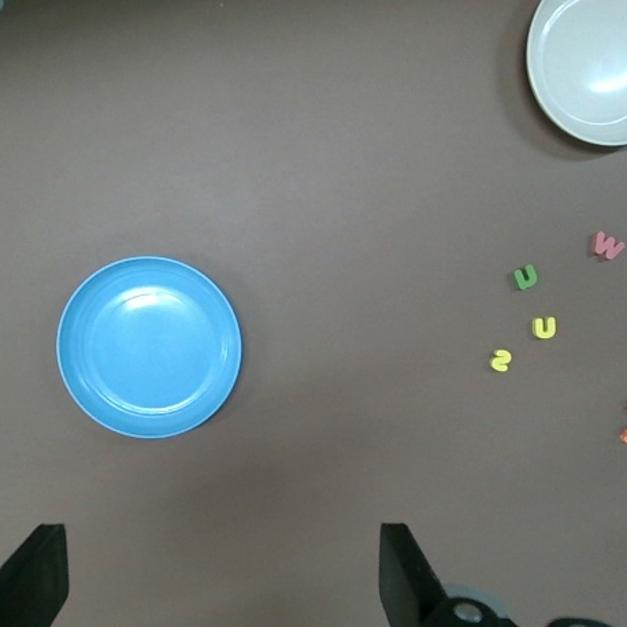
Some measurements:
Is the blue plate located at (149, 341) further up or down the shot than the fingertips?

Up.

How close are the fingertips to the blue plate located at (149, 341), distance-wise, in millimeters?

443 millimeters.

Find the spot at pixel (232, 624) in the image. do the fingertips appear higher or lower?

Higher.

